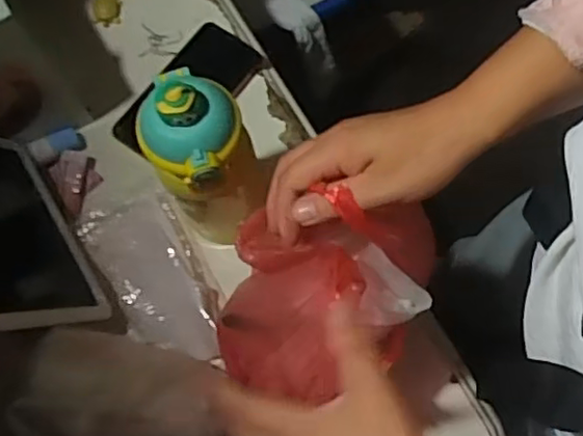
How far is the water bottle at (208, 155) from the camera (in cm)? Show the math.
Opposite edges: (156, 77), (249, 214)
Real size ≈ 13.5 cm
Size in the image = √((249 - 156)² + (214 - 77)²) = 166 px
Focal length ≈ 650 px
Depth = focal length · real size / size in the image = 650 · 13.5 / 166 = 52.9 cm
